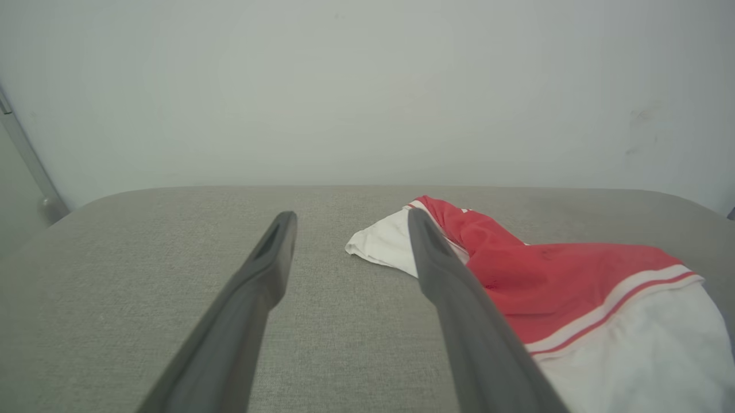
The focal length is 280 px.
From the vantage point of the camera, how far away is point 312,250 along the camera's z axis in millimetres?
315

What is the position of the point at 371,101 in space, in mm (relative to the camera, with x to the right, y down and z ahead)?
(12, -198, 579)

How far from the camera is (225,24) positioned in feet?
1.619

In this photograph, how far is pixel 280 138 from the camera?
0.602 metres

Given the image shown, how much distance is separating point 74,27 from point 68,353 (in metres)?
0.581

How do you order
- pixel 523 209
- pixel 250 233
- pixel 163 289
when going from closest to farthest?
1. pixel 163 289
2. pixel 250 233
3. pixel 523 209

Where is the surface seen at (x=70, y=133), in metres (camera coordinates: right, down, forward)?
(-0.617, -0.135, 0.561)

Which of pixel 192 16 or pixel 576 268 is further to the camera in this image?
pixel 192 16

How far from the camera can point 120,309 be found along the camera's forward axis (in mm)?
243

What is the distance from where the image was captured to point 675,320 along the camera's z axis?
17.6cm

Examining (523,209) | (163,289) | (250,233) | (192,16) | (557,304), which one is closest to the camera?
(557,304)

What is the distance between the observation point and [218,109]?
56.3 cm

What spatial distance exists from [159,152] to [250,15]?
1.134ft

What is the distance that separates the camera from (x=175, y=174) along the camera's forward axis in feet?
2.049

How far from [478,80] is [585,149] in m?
0.347

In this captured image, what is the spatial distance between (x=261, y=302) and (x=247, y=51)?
1.863ft

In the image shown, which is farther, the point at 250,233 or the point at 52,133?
the point at 52,133

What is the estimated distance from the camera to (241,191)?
45.1 cm

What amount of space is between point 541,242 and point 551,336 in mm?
177

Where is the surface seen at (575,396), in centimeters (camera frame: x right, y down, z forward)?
(12.9, 12.2, 16.5)

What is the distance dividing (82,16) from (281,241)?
2.268 feet

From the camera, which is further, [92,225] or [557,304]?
[92,225]

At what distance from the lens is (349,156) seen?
2.078 ft
